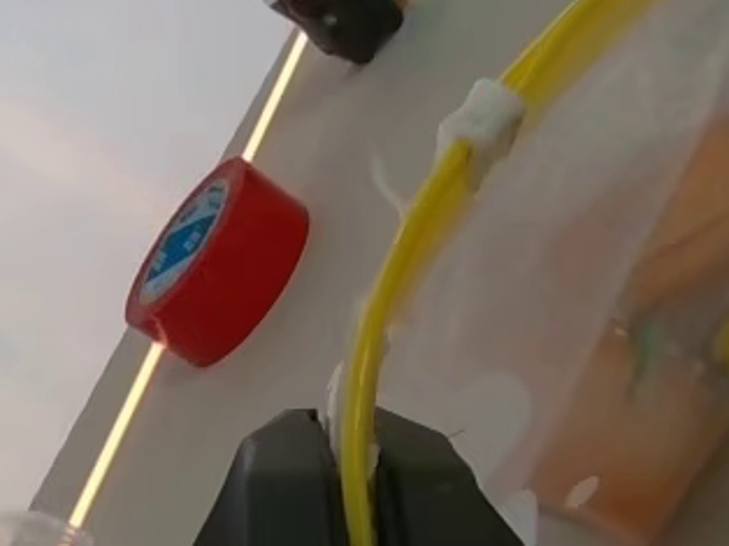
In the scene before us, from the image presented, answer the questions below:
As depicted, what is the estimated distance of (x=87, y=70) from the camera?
0.825m

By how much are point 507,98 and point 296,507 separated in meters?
0.039

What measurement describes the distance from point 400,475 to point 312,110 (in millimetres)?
541

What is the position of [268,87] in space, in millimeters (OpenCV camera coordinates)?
(-75, -142, 720)

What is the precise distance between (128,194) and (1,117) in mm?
130

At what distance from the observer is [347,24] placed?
21.28 inches

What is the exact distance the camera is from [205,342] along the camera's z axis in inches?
18.32

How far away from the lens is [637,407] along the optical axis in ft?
0.555

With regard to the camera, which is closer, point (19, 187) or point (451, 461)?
point (451, 461)

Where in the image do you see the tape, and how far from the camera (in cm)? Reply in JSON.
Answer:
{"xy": [219, 261], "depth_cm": 45.3}

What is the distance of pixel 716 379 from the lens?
18.0cm

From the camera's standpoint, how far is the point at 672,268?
0.163 m

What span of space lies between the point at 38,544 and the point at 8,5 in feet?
1.769

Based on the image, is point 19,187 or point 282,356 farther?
point 19,187

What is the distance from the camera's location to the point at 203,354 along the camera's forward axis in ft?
1.550

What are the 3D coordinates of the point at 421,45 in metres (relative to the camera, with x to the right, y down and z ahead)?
(0.029, -0.120, 0.508)

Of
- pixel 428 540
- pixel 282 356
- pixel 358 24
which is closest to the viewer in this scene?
pixel 428 540

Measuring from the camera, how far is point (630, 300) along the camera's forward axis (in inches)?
6.31
